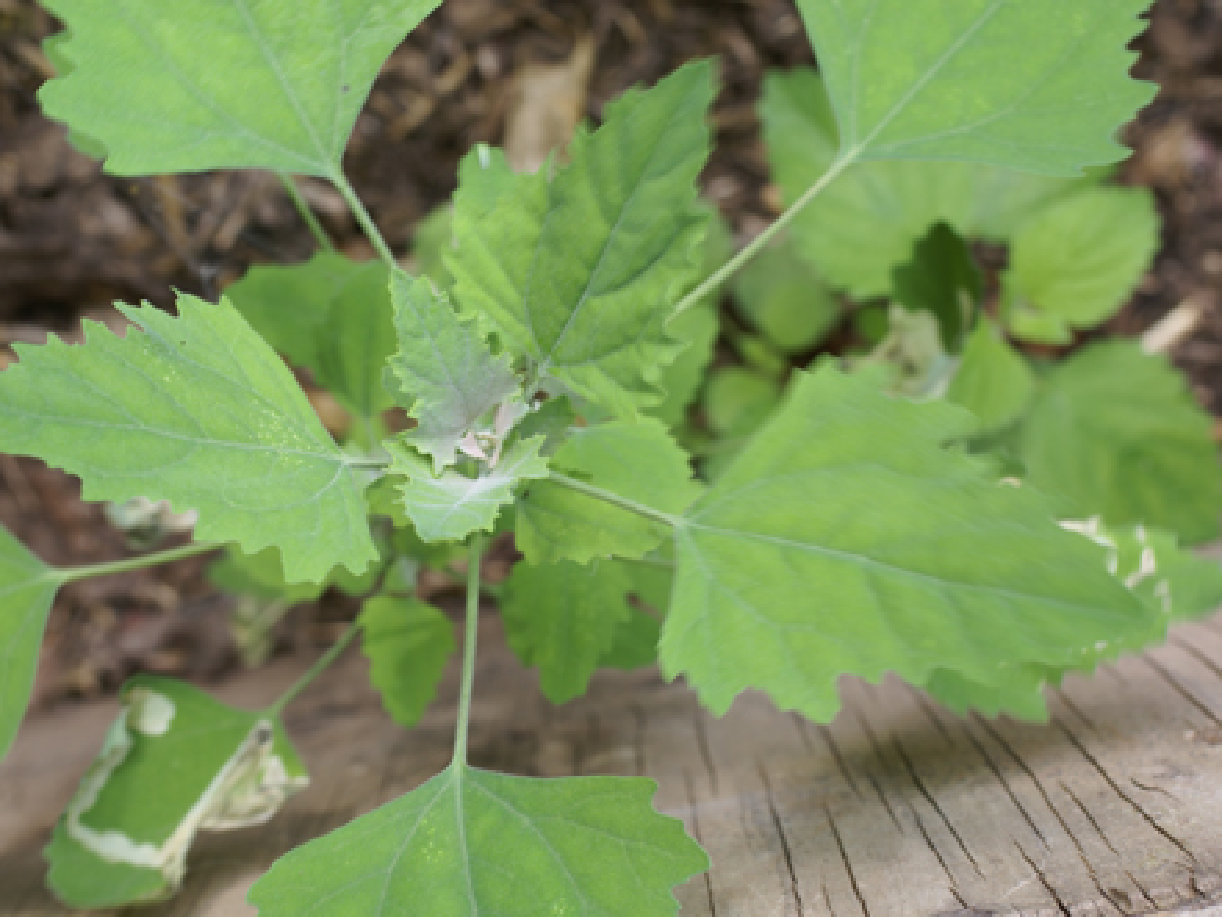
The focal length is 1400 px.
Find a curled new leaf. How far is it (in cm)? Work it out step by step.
Pixel: (591, 245)
Edges: (533, 375), (683, 67)
Size in the image = √((683 - 533)² + (375 - 67)²) = 343 px
Actual size ≈ 5.0 cm
Distance = focal length · actual size / size in the image = 1400 · 5.0 / 343 = 20.4 cm
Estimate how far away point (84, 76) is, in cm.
21.8
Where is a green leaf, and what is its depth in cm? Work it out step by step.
Pixel: (877, 558)
Edges: (677, 558), (1137, 602)
Size in the image = √((1137 - 677)² + (602 - 558)²) = 462 px
Actual size ≈ 6.3 cm
Distance = focal length · actual size / size in the image = 1400 · 6.3 / 462 = 19.1 cm
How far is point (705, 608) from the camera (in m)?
0.198
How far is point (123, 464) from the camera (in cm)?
19.1
